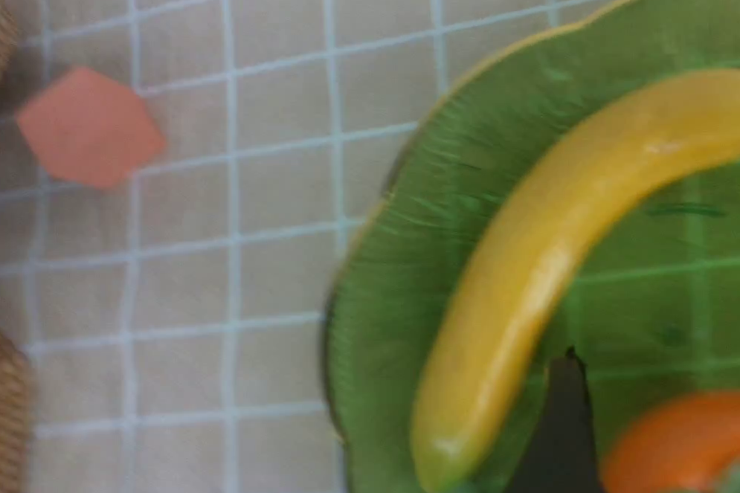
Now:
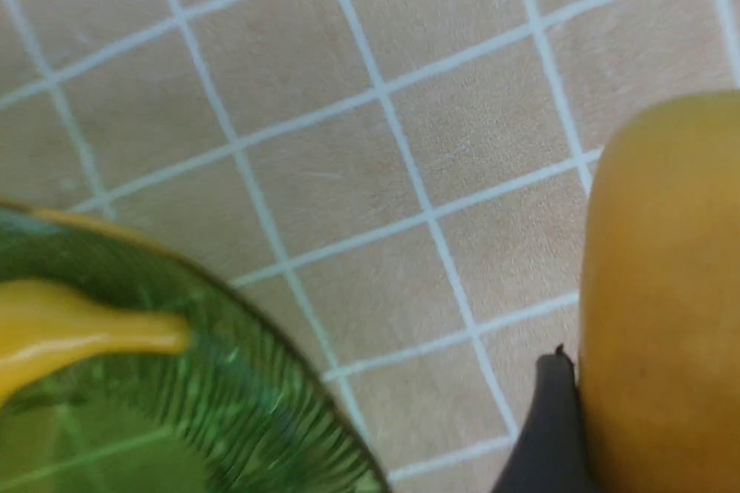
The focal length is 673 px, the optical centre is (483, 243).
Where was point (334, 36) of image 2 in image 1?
out of view
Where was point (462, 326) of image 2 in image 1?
out of view
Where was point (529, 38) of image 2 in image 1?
out of view
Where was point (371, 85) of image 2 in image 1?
out of view
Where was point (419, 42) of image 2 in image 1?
out of view
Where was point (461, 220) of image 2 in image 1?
out of view
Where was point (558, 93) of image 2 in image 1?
out of view
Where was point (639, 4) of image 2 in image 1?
out of view
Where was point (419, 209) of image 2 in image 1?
out of view
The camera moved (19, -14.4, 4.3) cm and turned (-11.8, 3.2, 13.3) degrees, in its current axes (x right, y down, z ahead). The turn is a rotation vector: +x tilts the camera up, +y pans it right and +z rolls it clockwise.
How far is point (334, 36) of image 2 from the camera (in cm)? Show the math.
Same point in image 1: out of view, so can't triangulate
Depth ≈ 19.5 cm
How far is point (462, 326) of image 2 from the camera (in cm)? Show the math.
Same point in image 1: out of view, so can't triangulate
Depth ≈ 20.9 cm
